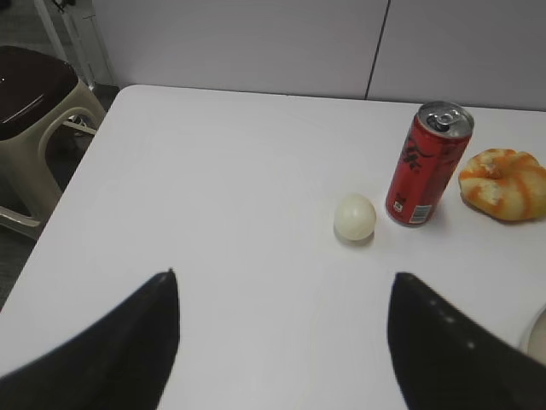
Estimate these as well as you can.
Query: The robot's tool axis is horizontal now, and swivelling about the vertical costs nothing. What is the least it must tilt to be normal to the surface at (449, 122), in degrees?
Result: 88°
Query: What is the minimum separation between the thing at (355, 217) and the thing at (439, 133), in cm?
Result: 3.1 centimeters
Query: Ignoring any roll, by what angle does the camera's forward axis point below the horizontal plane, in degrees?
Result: 50°
